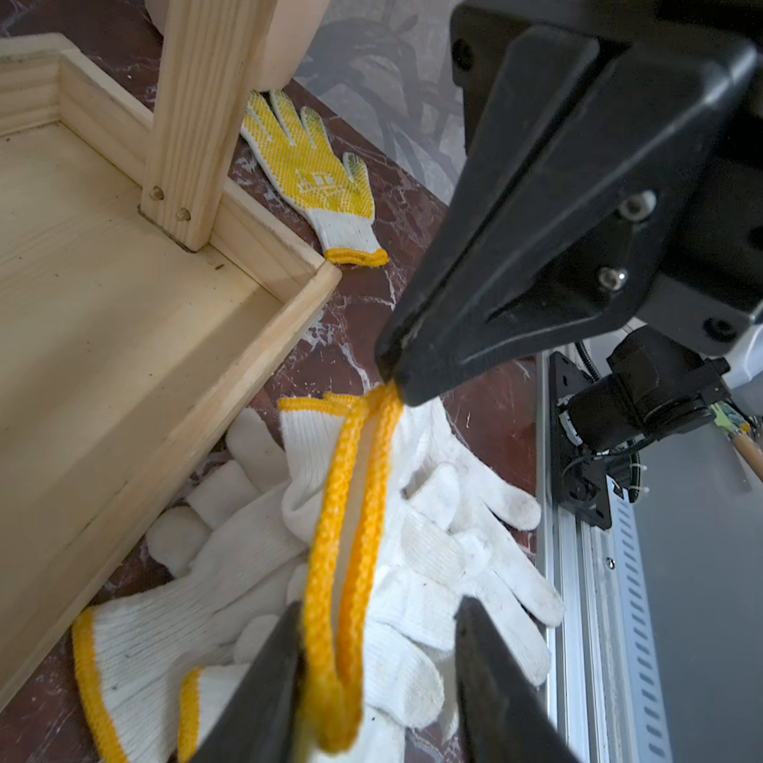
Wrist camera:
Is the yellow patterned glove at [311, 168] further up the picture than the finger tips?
Yes.
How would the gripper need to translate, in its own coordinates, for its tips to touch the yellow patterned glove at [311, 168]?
0.076 m to the left, 0.068 m up and 0.432 m forward.
